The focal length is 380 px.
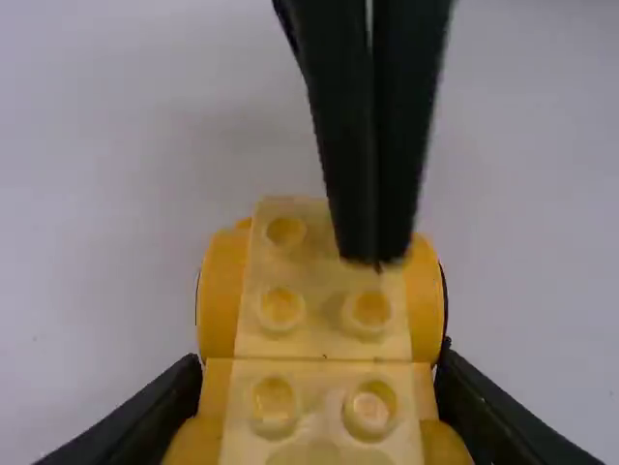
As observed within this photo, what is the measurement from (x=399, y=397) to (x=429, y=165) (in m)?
0.112

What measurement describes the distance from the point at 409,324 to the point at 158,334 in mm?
72

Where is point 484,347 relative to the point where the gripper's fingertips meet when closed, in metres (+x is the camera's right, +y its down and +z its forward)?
(0.048, -0.002, 0.015)

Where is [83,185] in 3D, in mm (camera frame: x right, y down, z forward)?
(-87, -19, 139)

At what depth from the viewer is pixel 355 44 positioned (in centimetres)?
4.5

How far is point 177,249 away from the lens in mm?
125

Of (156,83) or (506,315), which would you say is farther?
(156,83)

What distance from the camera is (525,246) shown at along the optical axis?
13.1 centimetres

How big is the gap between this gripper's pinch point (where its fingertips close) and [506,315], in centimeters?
6.2

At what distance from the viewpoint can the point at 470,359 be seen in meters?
0.107

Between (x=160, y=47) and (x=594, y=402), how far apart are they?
232mm

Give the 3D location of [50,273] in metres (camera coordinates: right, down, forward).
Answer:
(-0.084, 0.012, 0.118)

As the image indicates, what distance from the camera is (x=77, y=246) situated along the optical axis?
12.4cm

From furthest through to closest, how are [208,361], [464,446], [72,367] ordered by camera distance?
[72,367] → [208,361] → [464,446]

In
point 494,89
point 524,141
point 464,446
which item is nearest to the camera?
point 464,446

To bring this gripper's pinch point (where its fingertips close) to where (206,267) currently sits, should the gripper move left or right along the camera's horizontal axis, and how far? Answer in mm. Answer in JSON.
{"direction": "left", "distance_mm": 25}

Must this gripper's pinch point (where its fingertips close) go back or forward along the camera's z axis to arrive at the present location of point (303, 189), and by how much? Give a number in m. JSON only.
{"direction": "forward", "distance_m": 0.048}

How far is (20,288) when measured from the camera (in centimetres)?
11.4

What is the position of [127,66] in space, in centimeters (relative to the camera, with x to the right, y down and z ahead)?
(-9.4, -8.4, 18.4)

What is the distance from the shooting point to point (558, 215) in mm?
140

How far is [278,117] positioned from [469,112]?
88 millimetres

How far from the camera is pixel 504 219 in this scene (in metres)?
0.138

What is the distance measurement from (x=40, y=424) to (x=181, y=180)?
0.086 m

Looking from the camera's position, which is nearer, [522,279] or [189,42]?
[522,279]

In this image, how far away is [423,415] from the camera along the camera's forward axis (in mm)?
74

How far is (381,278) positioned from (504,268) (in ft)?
0.241
